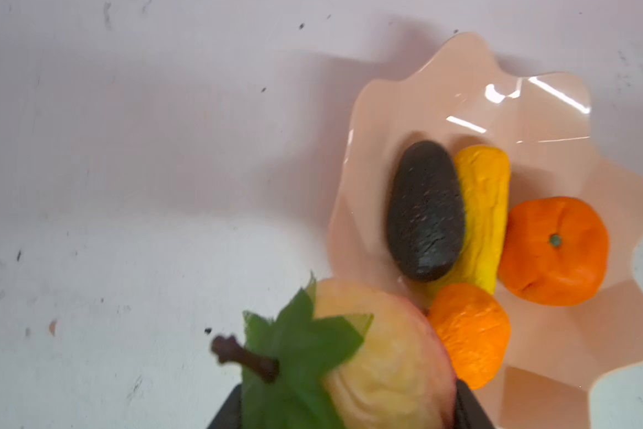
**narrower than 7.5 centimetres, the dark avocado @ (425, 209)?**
Yes.

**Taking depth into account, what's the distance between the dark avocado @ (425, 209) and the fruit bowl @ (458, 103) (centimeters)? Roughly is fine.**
About 10 centimetres.

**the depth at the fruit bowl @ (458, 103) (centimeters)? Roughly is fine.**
About 29 centimetres.

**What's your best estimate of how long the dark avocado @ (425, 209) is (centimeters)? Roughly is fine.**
About 9 centimetres.

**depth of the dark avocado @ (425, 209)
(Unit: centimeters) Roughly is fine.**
About 24 centimetres.

